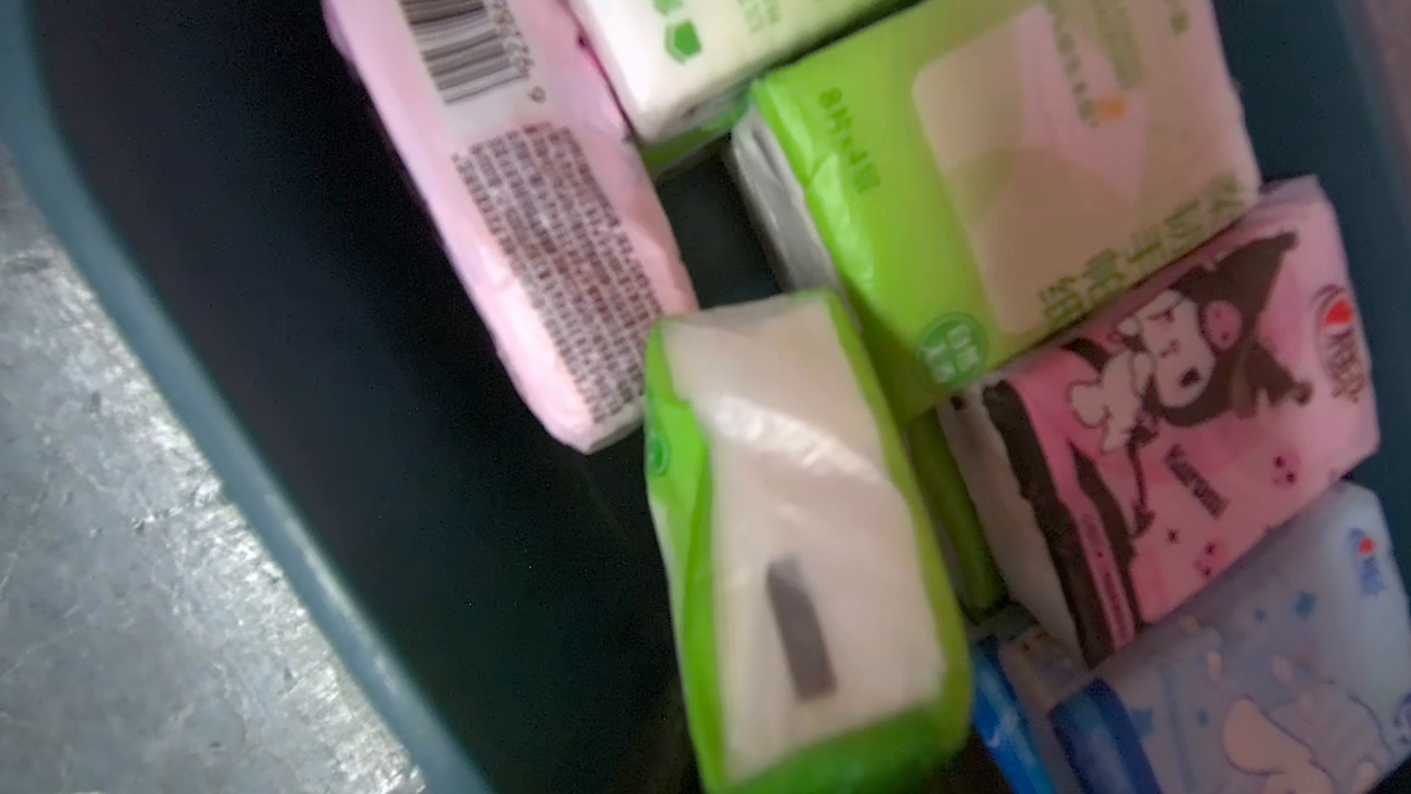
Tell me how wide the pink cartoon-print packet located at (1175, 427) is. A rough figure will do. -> 5 centimeters
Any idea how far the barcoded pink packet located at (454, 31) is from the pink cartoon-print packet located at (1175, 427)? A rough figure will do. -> 12 centimeters
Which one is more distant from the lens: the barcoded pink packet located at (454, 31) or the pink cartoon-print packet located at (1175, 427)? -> the pink cartoon-print packet
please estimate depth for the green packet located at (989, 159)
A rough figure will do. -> 9 centimeters
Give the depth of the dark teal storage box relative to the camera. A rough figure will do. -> 10 centimeters
